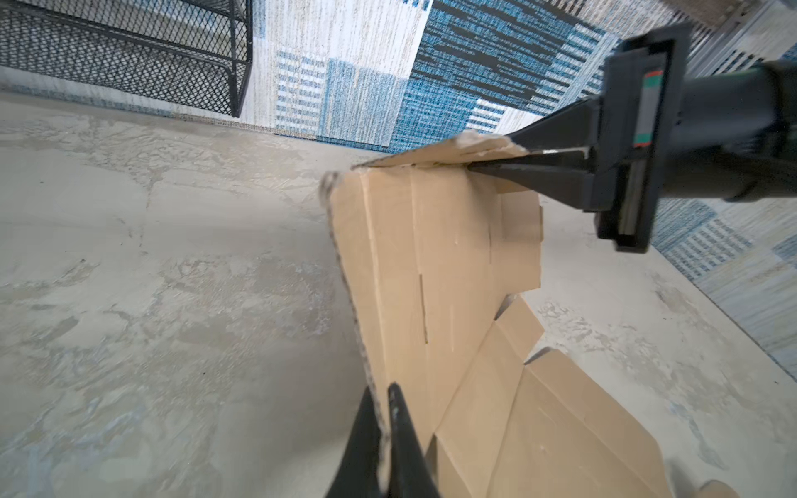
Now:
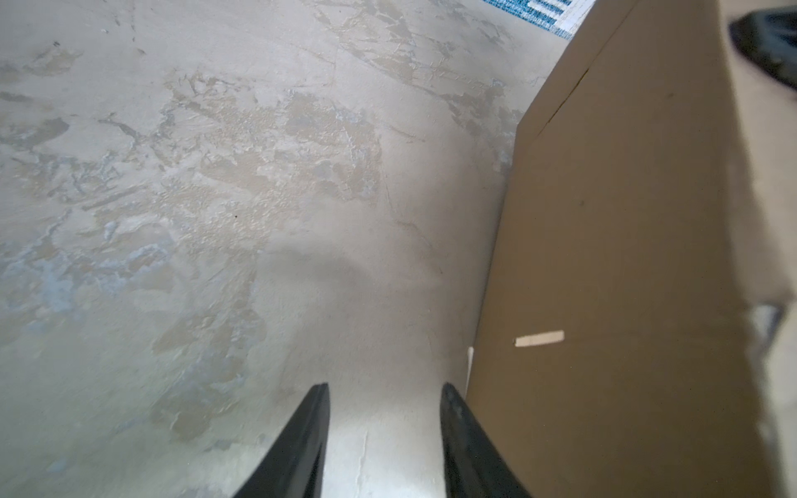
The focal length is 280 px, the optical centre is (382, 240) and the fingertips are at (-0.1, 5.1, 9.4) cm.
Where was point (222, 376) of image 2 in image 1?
out of view
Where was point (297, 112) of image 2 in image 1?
[263, 273]
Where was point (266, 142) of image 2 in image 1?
[235, 303]
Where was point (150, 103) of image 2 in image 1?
[145, 290]
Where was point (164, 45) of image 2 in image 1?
[162, 245]
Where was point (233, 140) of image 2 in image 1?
[208, 306]
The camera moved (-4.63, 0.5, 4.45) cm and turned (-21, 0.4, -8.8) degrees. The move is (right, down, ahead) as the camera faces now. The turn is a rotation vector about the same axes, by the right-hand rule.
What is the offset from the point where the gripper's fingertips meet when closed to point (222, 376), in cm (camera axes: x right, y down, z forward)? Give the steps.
In image 1: out of view, so can't triangulate
Estimated depth: about 13.8 cm
Right of the camera: about -7.9 cm
Down from the camera: about 6.3 cm
Offset = (right, down, depth) - fingertips = (-7.9, 6.3, 13.8) - (-0.1, 5.1, 9.4) = (-7.8, 1.2, 4.4) cm
Between the fingers? no
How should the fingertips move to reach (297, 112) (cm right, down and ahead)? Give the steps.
In image 1: (263, 273)
Lens distortion: small, but non-square pixels can throw off triangulation
Estimated depth: about 20.4 cm
Right of the camera: about -6.2 cm
Down from the camera: about -8.7 cm
Offset = (right, down, depth) - fingertips = (-6.2, -8.7, 20.4) - (-0.1, 5.1, 9.4) = (-6.1, -13.8, 11.0) cm
Between the fingers? no
